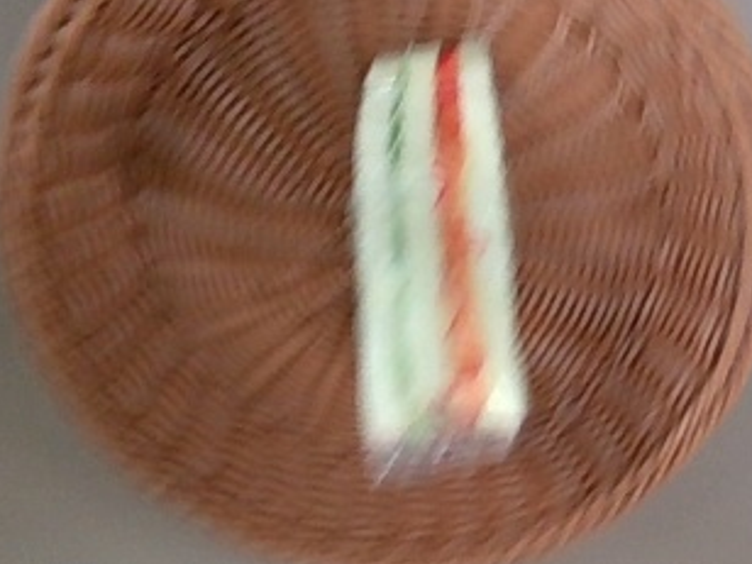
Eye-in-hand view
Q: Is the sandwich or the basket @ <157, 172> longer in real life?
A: the basket
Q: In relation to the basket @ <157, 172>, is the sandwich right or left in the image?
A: right
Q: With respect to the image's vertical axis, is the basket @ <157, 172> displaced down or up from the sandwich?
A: up
